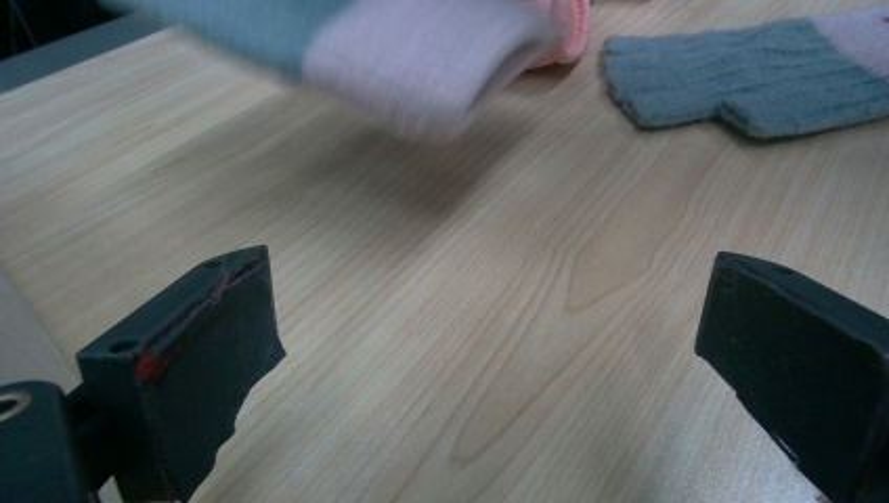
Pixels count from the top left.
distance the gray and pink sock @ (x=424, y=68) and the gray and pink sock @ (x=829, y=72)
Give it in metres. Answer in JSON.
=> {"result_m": 0.194}
